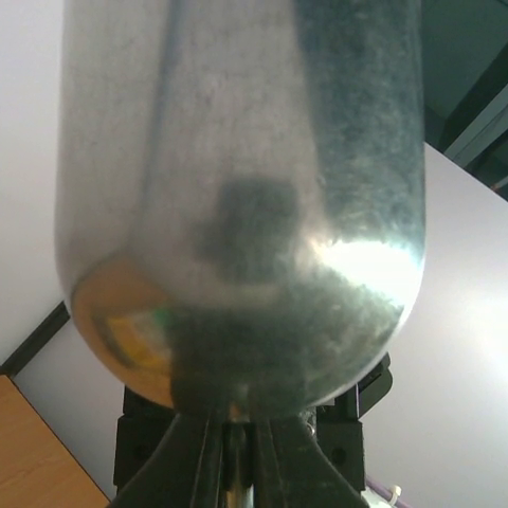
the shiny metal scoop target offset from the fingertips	0.0 cm to the right; 5.1 cm up; 1.1 cm back
